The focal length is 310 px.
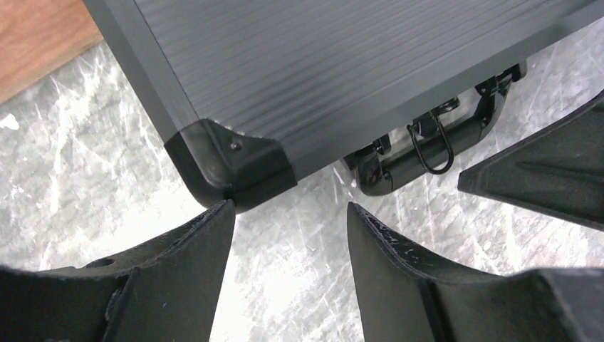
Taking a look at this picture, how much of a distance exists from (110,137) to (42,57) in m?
0.065

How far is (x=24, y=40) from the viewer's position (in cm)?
20.4

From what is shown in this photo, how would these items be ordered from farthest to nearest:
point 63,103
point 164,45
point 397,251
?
1. point 63,103
2. point 164,45
3. point 397,251

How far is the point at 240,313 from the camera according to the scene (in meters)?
0.249

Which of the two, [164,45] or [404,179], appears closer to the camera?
[164,45]

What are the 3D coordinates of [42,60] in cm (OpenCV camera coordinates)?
(-17.6, -7.6, 20.6)

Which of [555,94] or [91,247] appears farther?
[555,94]

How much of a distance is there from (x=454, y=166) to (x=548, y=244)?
0.421 ft

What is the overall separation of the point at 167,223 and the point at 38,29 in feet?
0.516

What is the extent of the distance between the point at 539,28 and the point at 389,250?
0.550ft

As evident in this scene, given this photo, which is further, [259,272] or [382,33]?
[259,272]

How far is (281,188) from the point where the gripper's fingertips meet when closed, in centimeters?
1.1

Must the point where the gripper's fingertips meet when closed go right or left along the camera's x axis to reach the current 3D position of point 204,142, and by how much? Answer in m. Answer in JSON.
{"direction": "left", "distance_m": 0.038}

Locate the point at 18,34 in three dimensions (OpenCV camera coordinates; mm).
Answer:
(-189, -92, 204)

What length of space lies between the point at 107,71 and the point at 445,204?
295mm

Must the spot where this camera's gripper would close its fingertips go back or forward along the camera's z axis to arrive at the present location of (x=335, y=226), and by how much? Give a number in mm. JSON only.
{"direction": "forward", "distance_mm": 109}

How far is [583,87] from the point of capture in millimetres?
290

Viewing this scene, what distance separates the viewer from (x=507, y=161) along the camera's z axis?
0.178 meters

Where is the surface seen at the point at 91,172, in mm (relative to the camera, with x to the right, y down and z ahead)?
(-155, 0, 226)

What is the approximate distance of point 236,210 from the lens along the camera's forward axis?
0.153 m

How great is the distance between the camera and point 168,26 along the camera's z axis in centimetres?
13.7

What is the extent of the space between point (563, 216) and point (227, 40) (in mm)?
191

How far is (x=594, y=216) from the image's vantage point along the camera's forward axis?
0.151 metres

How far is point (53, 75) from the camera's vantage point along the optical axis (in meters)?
0.218

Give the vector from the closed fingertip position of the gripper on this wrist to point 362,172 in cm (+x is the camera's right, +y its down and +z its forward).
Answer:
(5.1, -1.8, 7.6)

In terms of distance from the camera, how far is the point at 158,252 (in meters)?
0.082

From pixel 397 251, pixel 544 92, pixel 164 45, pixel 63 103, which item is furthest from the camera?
pixel 544 92
